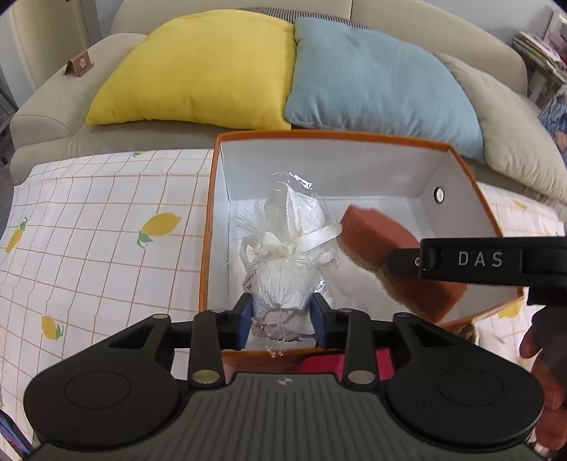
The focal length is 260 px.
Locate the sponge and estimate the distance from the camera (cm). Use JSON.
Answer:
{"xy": [383, 245], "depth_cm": 17.6}

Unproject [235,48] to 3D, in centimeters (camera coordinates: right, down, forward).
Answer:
(-9.0, -34.9, 39.1)

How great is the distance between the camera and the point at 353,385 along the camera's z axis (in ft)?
0.186

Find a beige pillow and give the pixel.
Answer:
(514, 131)

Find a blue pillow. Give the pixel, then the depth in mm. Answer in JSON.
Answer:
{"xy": [372, 78], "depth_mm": 387}

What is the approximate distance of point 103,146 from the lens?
43.0 centimetres

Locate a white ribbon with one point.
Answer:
(319,237)

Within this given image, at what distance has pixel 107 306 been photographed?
264 millimetres

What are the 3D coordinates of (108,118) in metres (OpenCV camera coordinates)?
(-0.352, -0.239, 0.405)

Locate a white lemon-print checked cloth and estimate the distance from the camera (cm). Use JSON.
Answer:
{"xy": [99, 227], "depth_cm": 31.8}

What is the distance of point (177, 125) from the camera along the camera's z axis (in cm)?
42.9

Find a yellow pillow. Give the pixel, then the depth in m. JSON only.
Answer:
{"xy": [198, 67], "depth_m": 0.371}

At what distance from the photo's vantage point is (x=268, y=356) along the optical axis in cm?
15.0

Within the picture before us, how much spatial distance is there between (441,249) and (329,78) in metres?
0.380

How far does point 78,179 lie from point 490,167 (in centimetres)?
80.5

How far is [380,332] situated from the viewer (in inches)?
3.48

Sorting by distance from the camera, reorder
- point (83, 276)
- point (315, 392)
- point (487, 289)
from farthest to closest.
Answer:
point (83, 276) → point (487, 289) → point (315, 392)

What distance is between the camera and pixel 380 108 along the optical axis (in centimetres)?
37.8

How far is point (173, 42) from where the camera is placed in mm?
404

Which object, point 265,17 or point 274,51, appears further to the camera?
point 265,17

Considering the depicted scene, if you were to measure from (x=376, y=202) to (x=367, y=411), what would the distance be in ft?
1.148

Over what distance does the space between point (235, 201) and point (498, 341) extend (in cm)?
43.4

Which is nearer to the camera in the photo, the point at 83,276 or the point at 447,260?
the point at 447,260
